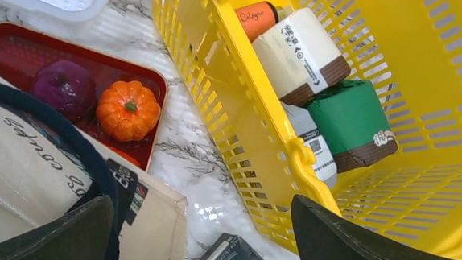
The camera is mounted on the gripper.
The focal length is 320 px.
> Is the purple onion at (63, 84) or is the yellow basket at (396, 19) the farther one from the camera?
The yellow basket
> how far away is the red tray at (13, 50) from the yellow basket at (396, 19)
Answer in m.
0.516m
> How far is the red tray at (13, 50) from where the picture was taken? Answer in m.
0.410m
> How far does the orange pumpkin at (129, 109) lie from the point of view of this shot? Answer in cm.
39.5cm
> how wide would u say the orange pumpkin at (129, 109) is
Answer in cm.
7.3cm
